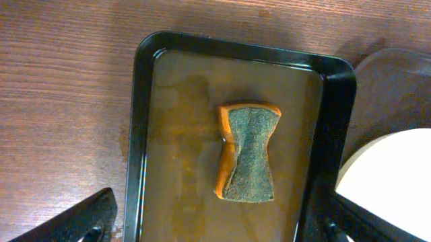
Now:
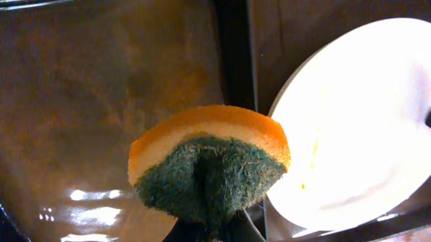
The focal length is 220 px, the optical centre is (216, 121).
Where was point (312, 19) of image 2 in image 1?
[378, 109]
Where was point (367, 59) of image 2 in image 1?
[411, 146]
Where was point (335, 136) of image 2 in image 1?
[378, 198]
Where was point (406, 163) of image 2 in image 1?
out of view
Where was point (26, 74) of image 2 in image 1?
[203, 90]
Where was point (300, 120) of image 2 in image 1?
[355, 176]
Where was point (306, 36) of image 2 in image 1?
[373, 119]
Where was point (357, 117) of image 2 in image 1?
[398, 188]
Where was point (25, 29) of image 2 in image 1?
[217, 67]
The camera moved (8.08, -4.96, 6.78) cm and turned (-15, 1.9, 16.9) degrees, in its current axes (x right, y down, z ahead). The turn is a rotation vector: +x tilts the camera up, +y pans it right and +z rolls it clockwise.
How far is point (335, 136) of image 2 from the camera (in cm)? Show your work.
Same point in image 1: (378, 198)
Lens distortion: small
Without the rotation = (378, 198) rotated by (15, -1.9, -16.9) degrees = (369, 91)
Parallax in y = 91 - 136 = -45 px
Pixels from centre = 91 - 121 = -30 px
Depth = (focal length * move down - pixels from centre * move ahead) / parallax = (220 * (-4.96) - (-30) * 6.78) / (-45) = (-1091.2 - (-203.4)) / (-45) = -887.8 / (-45) = 19.7 cm
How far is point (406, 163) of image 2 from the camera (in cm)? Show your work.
Same point in image 1: out of view, so can't triangulate
Depth by eye ≈ 23.0 cm
